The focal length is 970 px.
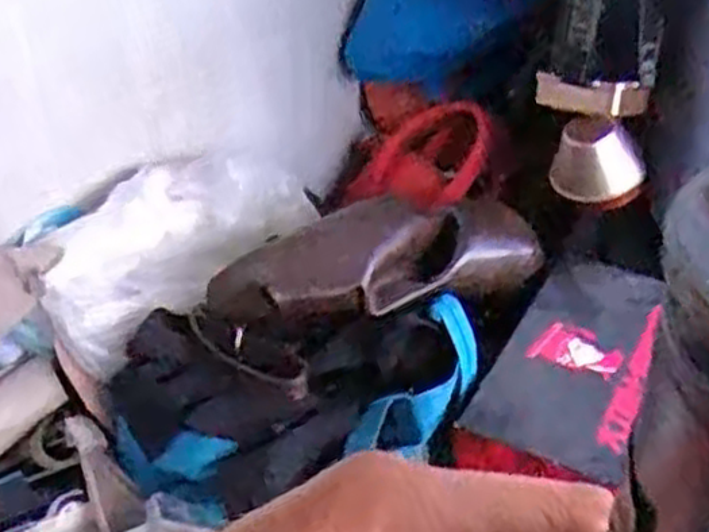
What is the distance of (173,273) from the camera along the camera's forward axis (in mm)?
691

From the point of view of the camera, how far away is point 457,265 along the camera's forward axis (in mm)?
625

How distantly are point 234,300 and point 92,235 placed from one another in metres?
0.132

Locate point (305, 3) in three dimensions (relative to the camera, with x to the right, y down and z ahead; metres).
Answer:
(-0.042, -0.229, 0.848)

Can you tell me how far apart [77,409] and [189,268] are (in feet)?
0.407

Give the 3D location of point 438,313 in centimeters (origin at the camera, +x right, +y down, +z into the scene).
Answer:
(5.3, 3.0, 60.8)

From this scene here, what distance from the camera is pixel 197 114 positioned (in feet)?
2.635

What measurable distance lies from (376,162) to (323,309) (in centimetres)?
28.5

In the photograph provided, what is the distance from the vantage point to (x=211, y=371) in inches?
24.72

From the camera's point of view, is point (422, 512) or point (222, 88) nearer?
point (422, 512)

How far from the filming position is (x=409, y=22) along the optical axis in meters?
0.866

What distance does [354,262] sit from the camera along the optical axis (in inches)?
23.75

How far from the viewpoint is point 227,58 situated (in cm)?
81.4

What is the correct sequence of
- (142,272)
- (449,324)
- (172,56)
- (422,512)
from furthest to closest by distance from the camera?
(172,56) > (142,272) > (449,324) > (422,512)

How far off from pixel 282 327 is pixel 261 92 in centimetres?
29.5

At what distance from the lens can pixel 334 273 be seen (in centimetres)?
60.1

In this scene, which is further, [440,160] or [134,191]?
[440,160]

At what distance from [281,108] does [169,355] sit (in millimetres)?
301

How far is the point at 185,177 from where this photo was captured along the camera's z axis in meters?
0.742

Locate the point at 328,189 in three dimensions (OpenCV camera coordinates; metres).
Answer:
(-0.024, -0.071, 0.909)

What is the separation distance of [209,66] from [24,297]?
273 mm

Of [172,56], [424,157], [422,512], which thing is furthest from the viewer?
[424,157]

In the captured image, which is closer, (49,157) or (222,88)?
(49,157)
